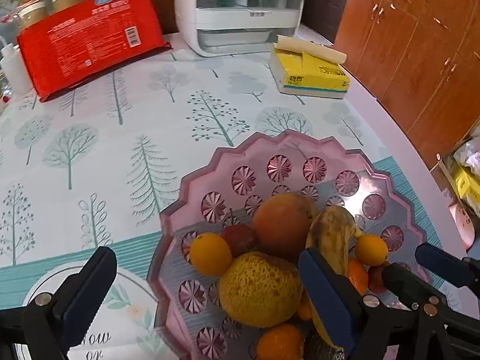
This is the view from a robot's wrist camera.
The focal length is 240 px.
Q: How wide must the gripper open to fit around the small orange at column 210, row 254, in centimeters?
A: 3.5 centimeters
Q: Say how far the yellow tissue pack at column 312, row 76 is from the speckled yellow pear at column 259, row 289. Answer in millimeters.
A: 354 millimeters
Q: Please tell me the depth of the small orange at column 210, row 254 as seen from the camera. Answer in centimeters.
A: 18.2 centimeters
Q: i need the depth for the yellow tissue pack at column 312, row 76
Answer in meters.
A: 0.351 meters
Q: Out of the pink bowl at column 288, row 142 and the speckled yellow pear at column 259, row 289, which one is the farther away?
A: The pink bowl
